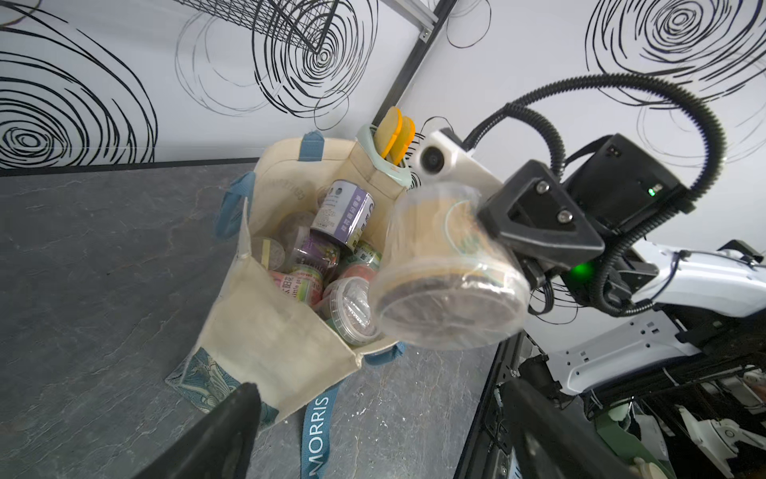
Forward gap along the gripper's pointing direction between gripper tips and the purple-labelled can at (344, 213)?
29.5 cm from the fingertips.
left/right distance from the fingertips to the purple-labelled can at (344, 213)
5.1 cm left to line up with the purple-labelled can at (344, 213).
